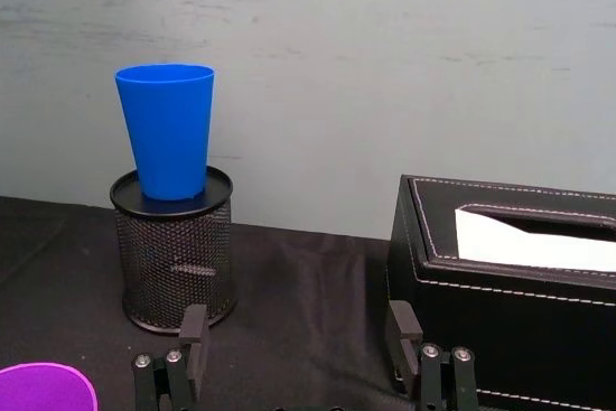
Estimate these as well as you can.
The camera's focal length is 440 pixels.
Give the true size of the blue cup at (165, 97) along its longest axis. In inches, please. Answer: 3.7 in
I'd like to know the width of the blue cup at (165, 97). In inches, please. Answer: 2.0 in
distance from camera to the purple cup at (43, 402)? In inches, please. Answer: 7.3 in
If I drew a straight line from the purple cup at (43, 402) to the blue cup at (165, 97), how long would it be? In inches, please. Answer: 6.5 in
